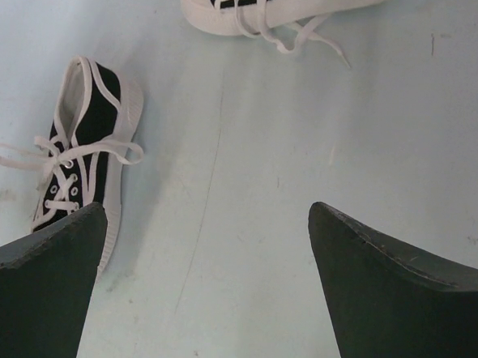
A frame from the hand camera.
In the left-right direction, the shoe seen at (81, 161) is displaced from the claw by 122 mm left.
The shoe seen at (81, 161) sits 341 mm from the camera.
